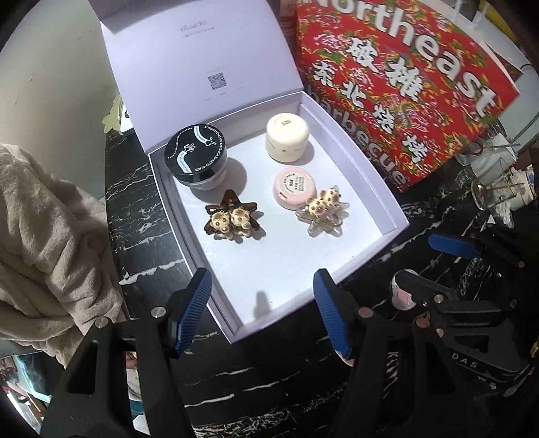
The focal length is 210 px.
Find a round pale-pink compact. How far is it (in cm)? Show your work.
Pixel: (294, 186)
Edge pixels: (274, 196), (312, 178)
Size in pixels = sqrt((312 - 274)**2 + (196 - 178)**2) = 42 px
Real size ~ 5.1 cm
Depth = focal length * real size / size in pixels = 210 * 5.1 / 42 = 25.5 cm
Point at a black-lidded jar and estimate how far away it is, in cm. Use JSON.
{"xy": [195, 152], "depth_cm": 19.6}
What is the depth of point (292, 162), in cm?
26.9
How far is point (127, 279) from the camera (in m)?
0.219
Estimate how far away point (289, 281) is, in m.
0.223
